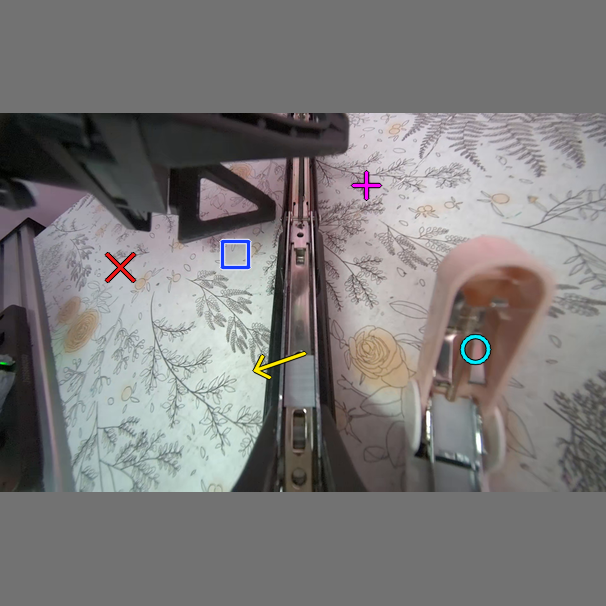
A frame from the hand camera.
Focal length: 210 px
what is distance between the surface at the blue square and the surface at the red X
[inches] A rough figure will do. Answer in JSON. {"answer_in": 5}
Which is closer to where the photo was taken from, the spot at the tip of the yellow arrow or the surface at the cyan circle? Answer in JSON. {"answer": "surface at the cyan circle"}
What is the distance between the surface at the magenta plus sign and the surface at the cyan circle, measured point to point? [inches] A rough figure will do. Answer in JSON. {"answer_in": 6}
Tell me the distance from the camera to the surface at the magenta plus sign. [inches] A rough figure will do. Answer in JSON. {"answer_in": 7}
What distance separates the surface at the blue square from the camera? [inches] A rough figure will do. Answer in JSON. {"answer_in": 7}
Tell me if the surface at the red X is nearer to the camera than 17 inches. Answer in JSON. {"answer": true}
